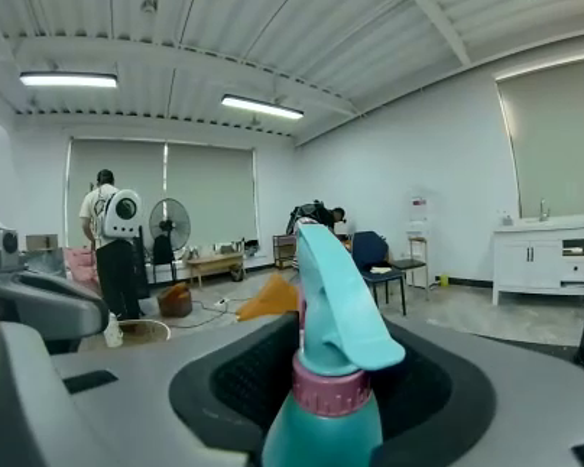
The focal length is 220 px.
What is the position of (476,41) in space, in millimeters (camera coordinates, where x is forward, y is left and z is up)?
(1343, -2018, 2167)

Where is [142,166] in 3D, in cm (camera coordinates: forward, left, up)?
(358.1, 275.7, 111.8)

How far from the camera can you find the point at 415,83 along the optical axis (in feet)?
7.354

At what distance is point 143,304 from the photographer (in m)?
2.800

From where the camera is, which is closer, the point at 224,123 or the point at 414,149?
the point at 414,149

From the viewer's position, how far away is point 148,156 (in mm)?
3606

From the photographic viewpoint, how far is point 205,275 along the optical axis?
13.483ft

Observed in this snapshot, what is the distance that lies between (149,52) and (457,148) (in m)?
3.769

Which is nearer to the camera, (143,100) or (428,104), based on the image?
(428,104)

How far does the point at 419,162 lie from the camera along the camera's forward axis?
8.446 feet

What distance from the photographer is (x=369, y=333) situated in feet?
0.240

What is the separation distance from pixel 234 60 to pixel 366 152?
2425 mm

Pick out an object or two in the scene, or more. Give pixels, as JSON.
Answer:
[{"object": "bottle", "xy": [317, 450]}]

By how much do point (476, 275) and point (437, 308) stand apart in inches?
31.77

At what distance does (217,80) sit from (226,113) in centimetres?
137.8

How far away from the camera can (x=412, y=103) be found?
2.506m

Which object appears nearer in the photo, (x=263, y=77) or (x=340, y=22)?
(x=340, y=22)

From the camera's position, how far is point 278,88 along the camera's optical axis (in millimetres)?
2525
